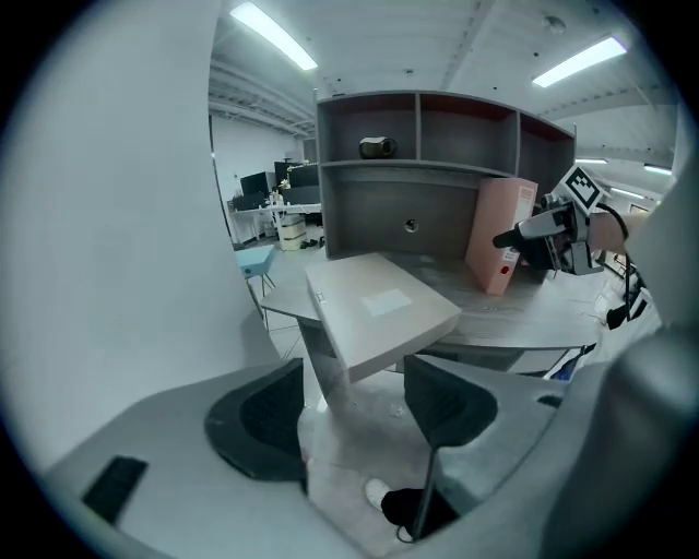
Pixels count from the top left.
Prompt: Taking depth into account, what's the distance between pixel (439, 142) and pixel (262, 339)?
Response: The distance from pixel (439, 142) to pixel (262, 339) is 0.944 metres.

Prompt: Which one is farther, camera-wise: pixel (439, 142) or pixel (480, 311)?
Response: Depth comparison of pixel (439, 142) and pixel (480, 311): the farther is pixel (439, 142).

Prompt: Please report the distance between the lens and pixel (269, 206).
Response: The range from the camera to pixel (269, 206) is 2.498 metres.

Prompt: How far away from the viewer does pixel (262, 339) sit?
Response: The camera sees pixel (262, 339) at a depth of 0.526 metres.

